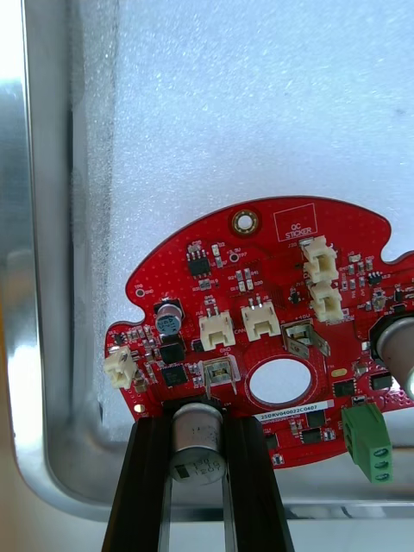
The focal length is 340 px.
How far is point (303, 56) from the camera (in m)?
0.10
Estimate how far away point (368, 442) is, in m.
0.13
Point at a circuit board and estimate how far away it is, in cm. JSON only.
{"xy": [258, 293], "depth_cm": 10.9}
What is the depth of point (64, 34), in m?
0.10
